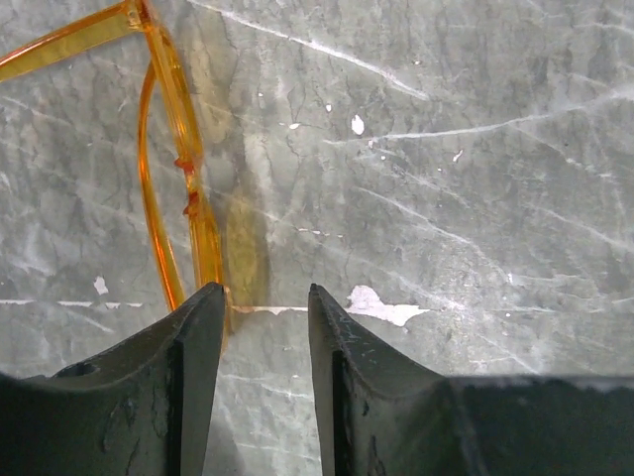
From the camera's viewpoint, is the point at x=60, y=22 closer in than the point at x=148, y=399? no
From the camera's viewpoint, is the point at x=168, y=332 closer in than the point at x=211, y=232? yes
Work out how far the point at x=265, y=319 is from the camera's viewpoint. 20 cm
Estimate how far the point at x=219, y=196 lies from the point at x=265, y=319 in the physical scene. 6 cm
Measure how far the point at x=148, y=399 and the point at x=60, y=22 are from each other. 20 cm
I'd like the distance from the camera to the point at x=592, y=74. 20 cm
